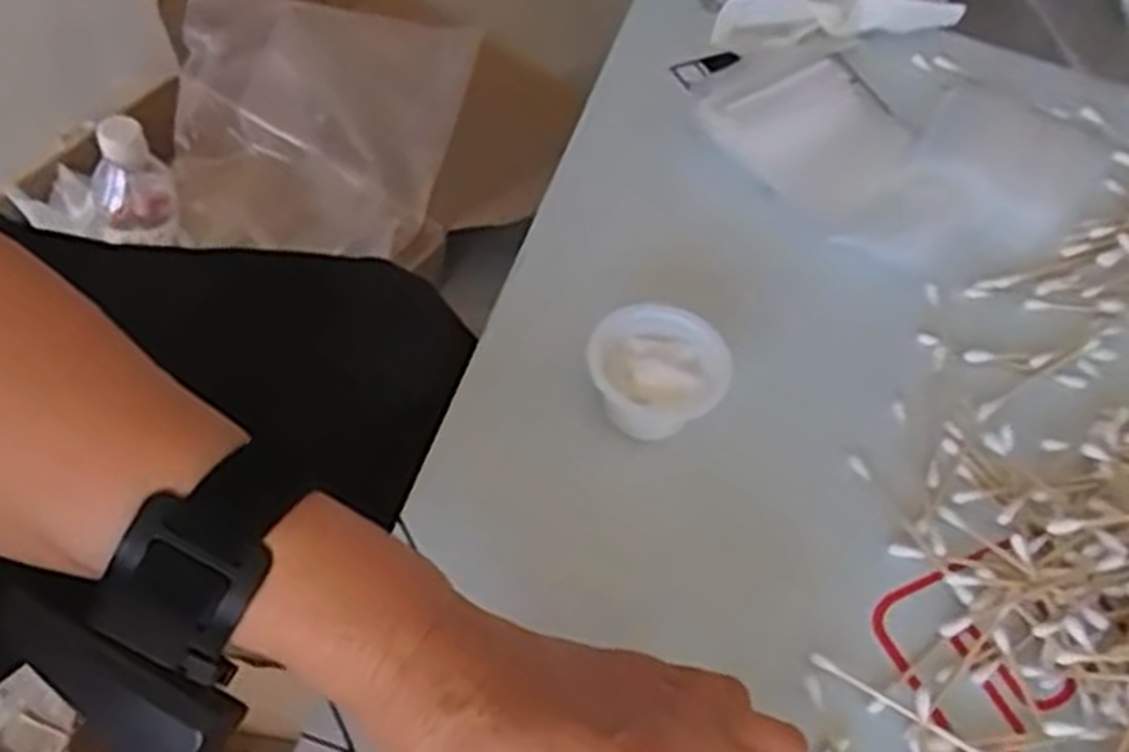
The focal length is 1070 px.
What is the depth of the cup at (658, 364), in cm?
42.1
